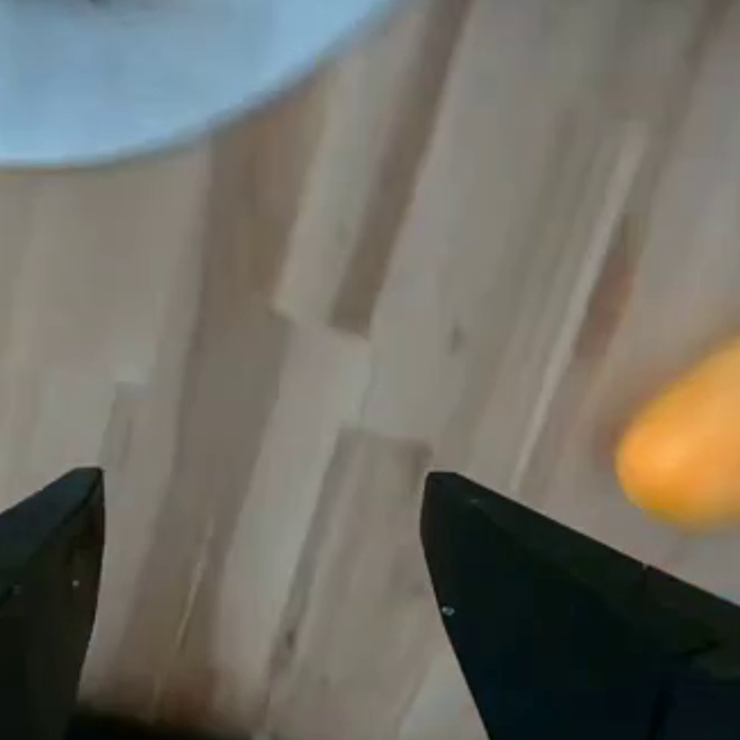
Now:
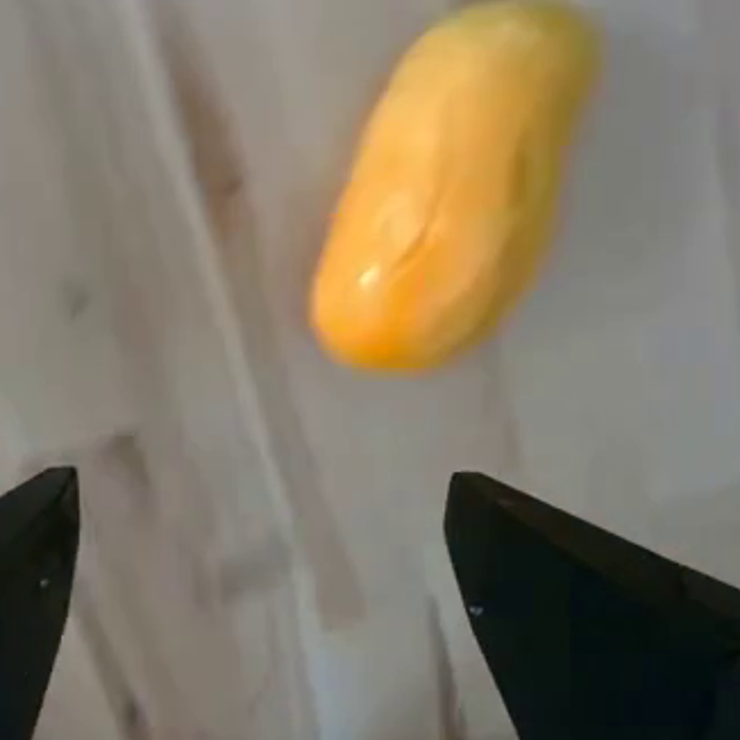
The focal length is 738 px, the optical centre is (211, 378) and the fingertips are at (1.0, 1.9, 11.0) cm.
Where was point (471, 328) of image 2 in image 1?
[728, 516]
